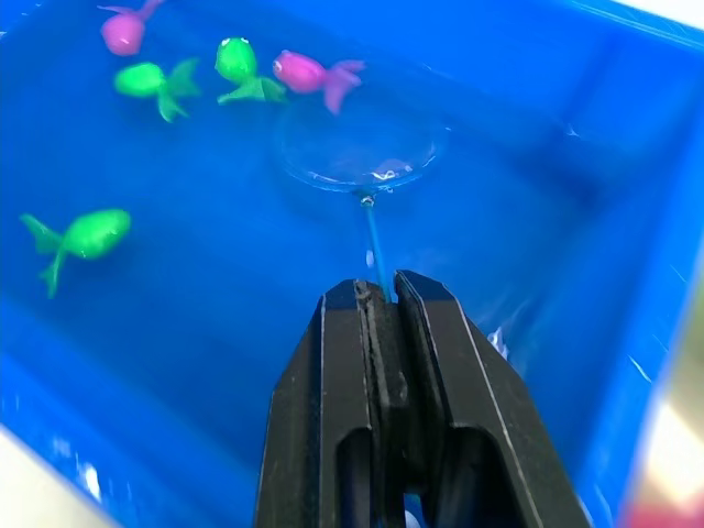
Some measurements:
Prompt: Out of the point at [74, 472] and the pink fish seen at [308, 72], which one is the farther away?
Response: the pink fish seen at [308, 72]

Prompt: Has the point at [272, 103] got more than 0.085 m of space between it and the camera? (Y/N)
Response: Y

